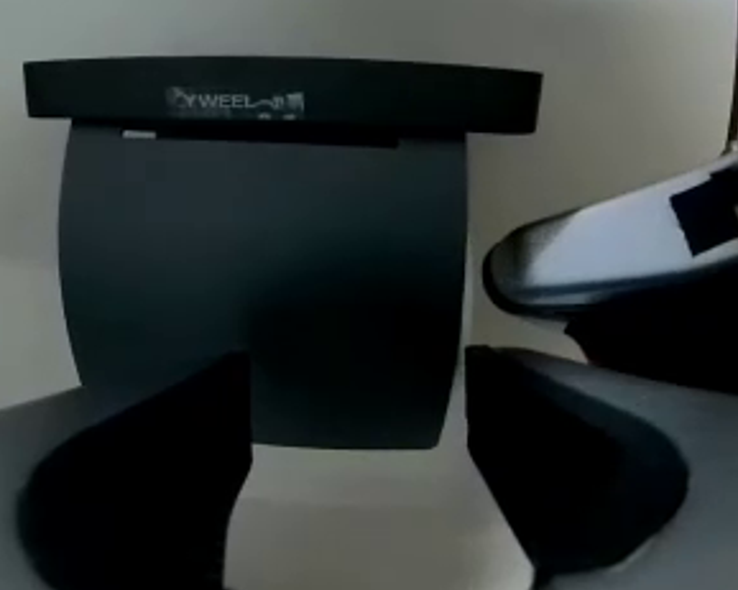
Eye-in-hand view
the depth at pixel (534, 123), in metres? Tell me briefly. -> I'd estimate 0.105m.
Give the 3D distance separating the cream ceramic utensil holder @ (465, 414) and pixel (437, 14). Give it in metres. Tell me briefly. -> This photo doesn't show any cream ceramic utensil holder.
